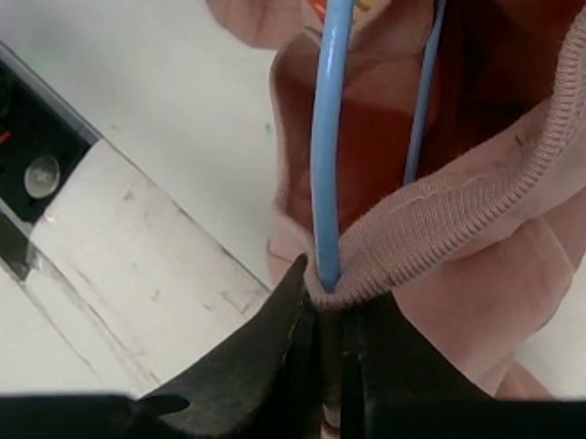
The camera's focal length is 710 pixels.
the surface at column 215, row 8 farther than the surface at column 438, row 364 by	0.368m
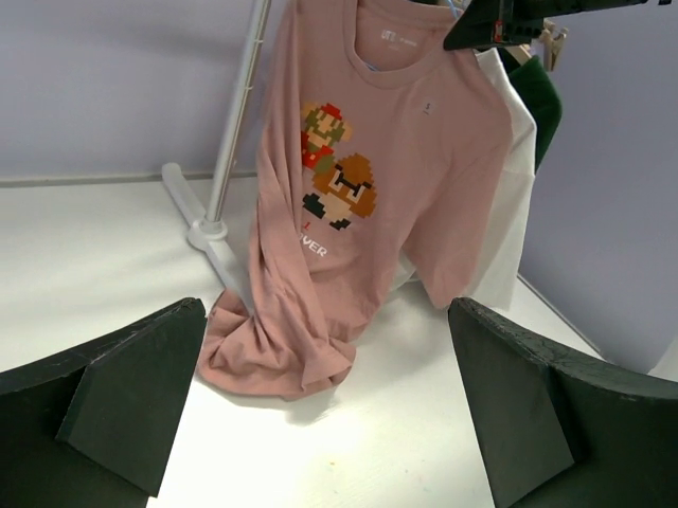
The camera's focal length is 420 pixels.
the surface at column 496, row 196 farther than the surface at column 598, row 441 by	0.516m
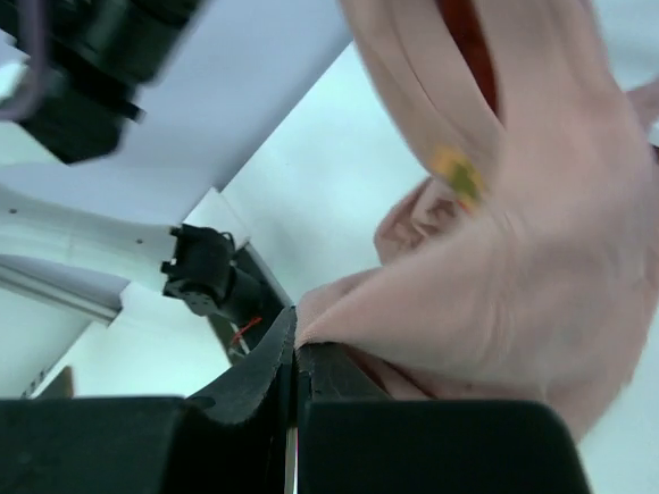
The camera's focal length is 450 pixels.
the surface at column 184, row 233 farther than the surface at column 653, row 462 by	0.200m
